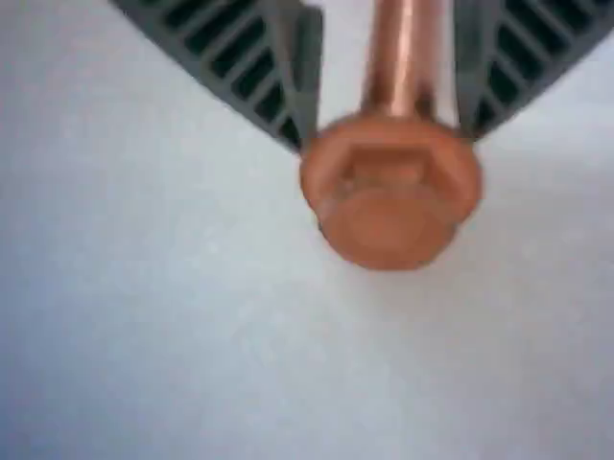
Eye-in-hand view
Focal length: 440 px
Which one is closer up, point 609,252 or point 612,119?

Point 612,119

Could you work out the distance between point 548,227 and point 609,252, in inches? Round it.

~1 inch

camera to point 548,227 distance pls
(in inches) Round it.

~5 inches

